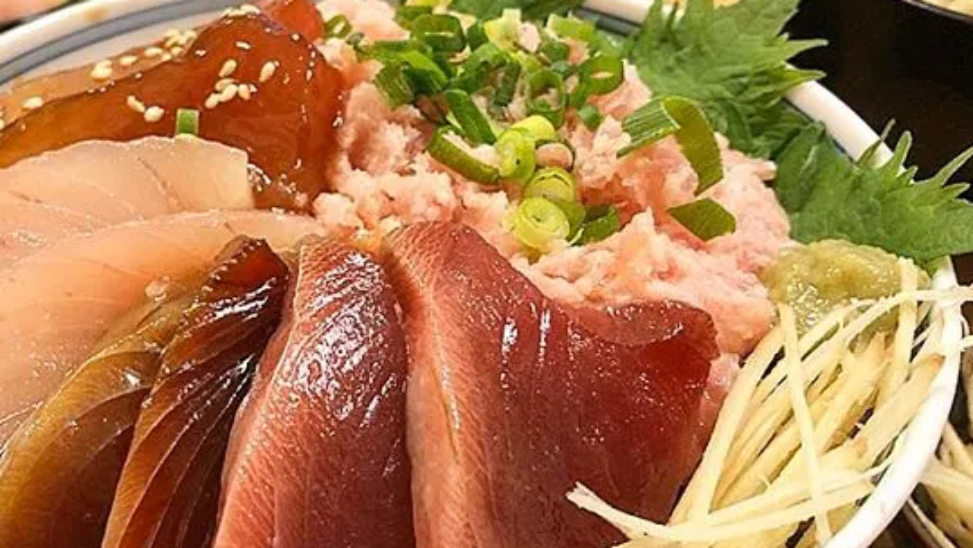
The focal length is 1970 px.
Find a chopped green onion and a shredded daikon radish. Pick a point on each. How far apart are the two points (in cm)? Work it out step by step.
Chopped green onion: at (680, 128), depth ≈ 31.1 cm
Shredded daikon radish: at (786, 458), depth ≈ 28.2 cm
Offset across the image ≈ 5.1 cm
Depth offset = 31.1 − 28.2 = 2.9 cm
Straight-line distance = √(offset across the image² + depth offset²) = √(5.1² + 2.9²) = 5.9 cm
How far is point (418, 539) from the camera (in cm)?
25.7
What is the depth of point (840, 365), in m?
0.293
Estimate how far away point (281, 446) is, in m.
0.253
